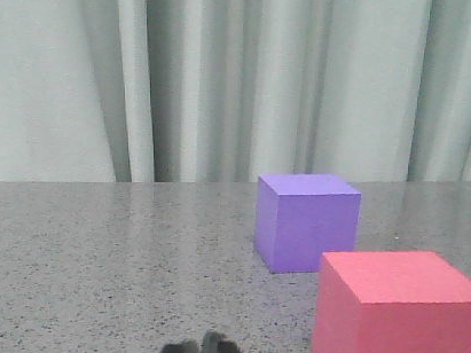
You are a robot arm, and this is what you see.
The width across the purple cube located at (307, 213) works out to 78 millimeters.
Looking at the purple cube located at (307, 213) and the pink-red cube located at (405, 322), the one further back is the purple cube.
